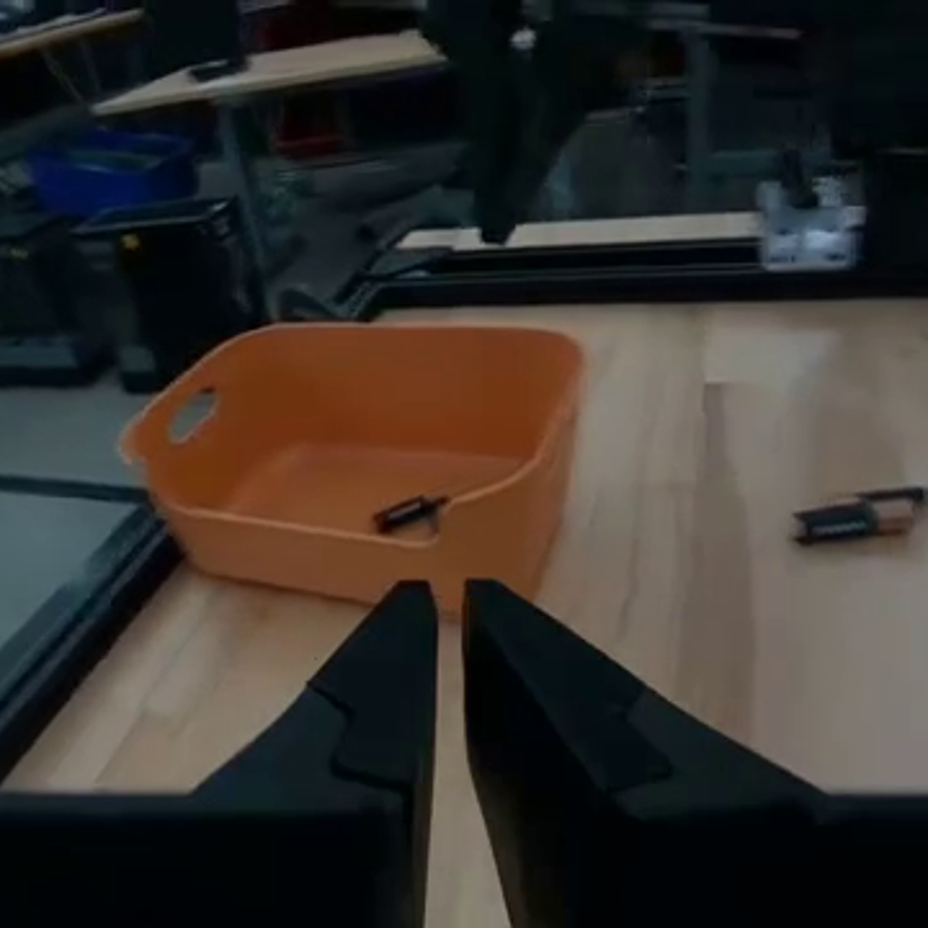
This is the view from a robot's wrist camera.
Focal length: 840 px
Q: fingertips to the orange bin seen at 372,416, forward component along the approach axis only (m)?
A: about 0.359 metres
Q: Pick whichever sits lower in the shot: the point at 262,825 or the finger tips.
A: the point at 262,825
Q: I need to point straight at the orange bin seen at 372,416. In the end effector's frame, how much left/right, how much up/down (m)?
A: 0.007 metres left / 0.077 metres down
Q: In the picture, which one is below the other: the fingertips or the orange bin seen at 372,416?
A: the fingertips
